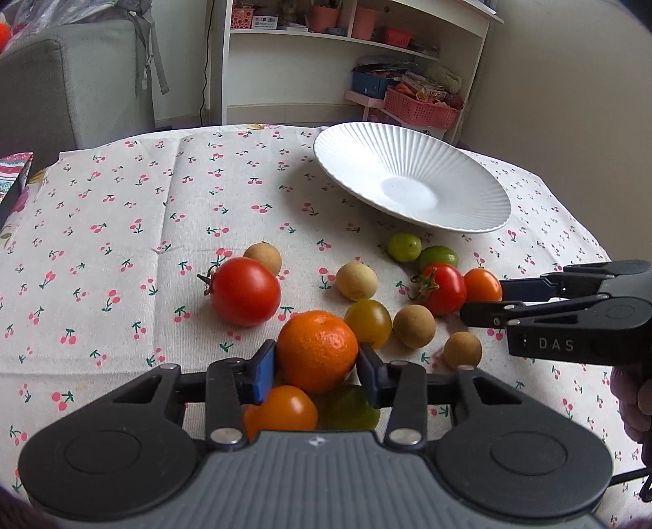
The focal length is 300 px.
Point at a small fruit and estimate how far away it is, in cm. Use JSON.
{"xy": [415, 326], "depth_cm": 17.1}
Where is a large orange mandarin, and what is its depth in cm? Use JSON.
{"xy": [316, 344], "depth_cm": 12.7}
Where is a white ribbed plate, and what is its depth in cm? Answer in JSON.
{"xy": [406, 173], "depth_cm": 32.7}
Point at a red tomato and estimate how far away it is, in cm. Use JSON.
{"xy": [442, 283], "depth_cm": 19.3}
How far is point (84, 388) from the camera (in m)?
0.13
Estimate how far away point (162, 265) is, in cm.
19.8
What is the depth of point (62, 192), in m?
0.24
